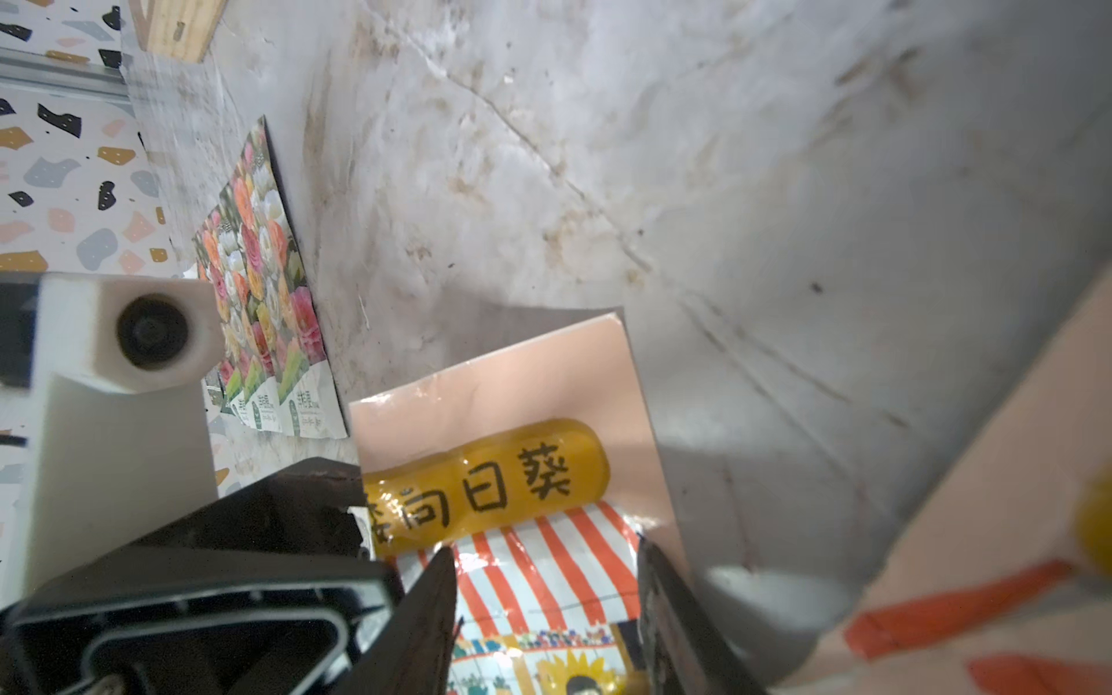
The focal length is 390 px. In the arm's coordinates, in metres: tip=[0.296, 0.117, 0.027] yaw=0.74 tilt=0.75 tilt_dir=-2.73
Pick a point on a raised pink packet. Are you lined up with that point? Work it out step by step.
Raised pink packet: at (510, 420)
Spot straight below the gripper: (560, 558)
Gap right in the picture ≈ -0.014 m
Gap up in the picture ≈ 0.031 m
Picture right, in the arm's axes = (cos(yaw), sin(yaw)) = (cos(0.74), sin(0.74)) = (0.738, 0.674)
Picture up, in the arm's axes = (-sin(yaw), cos(yaw)) = (-0.674, 0.738)
Move = gap right × picture right + gap up × picture up = -0.014 × (0.738, 0.674) + 0.031 × (-0.674, 0.738) = (-0.031, 0.013) m
New position = tip + move = (0.296, 0.117) + (-0.031, 0.013) = (0.265, 0.130) m
Length of the move = √((-0.031)² + 0.013²) = 0.034 m
Lined up (within 0.02 m)? 0.034 ≥ 0.02, so no
